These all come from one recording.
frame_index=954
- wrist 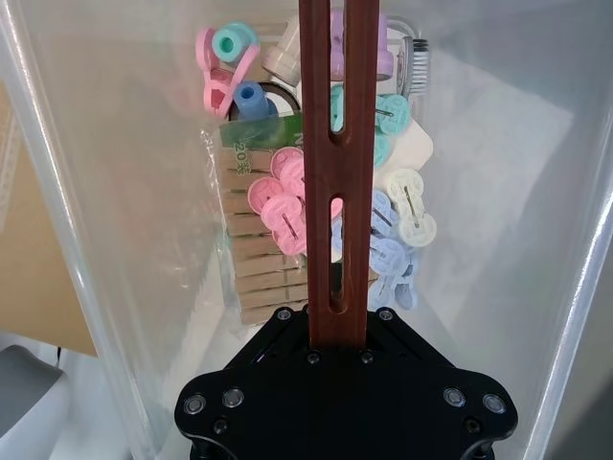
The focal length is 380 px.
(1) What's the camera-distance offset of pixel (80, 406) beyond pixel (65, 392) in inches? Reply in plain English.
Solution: It's 4.2 inches deeper.
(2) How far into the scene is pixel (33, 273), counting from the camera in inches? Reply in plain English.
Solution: Approximately 17.2 inches.
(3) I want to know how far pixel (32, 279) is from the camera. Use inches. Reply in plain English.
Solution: 17.3 inches from the camera.
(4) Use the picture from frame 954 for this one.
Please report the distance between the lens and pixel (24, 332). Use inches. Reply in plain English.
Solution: Roughly 18.1 inches.
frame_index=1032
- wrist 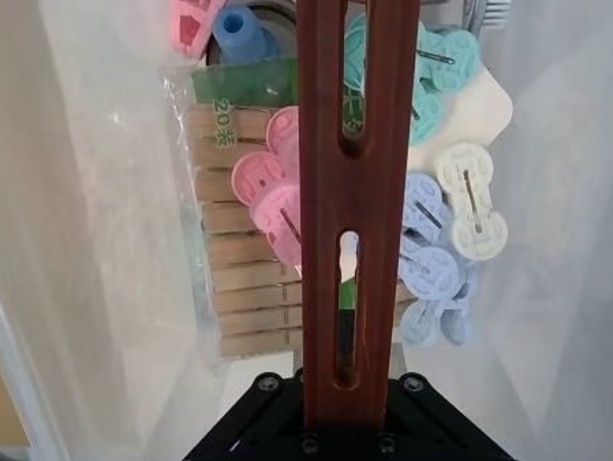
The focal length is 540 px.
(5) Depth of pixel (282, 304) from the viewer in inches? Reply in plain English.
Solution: Looks like 10.2 inches.
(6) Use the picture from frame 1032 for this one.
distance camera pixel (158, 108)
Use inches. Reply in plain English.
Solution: 9.9 inches, roughly.
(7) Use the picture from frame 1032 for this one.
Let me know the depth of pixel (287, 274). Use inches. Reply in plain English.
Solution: Estimated at 9.9 inches.
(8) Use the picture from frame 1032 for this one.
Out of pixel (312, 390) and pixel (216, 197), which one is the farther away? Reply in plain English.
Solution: Pixel (216, 197) is further.
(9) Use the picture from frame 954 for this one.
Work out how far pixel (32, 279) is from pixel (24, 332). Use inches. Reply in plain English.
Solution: Estimated: 3.0 inches.
